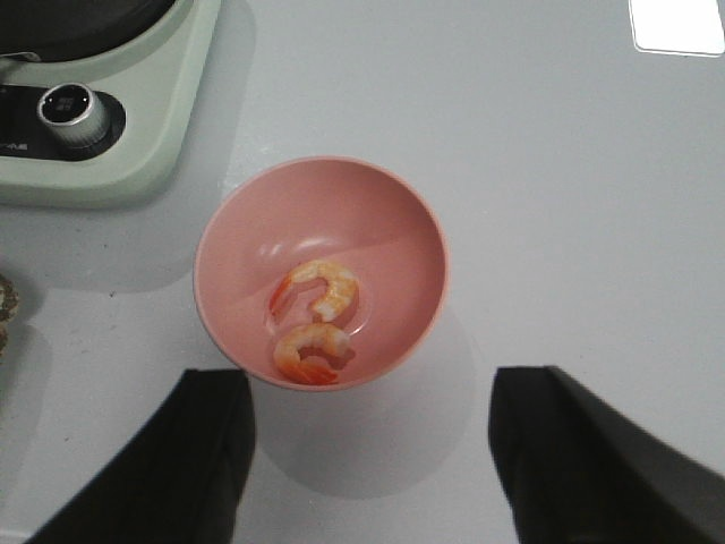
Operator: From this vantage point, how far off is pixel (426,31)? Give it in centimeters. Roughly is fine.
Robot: Somewhere near 45 cm.
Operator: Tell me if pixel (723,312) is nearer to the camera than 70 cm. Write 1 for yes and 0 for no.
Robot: 1
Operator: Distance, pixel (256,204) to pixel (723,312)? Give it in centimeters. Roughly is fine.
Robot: About 29 cm apart.
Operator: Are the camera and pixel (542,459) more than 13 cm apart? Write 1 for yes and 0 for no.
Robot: 0
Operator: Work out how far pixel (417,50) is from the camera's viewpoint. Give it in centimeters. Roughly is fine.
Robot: That's 44 cm.
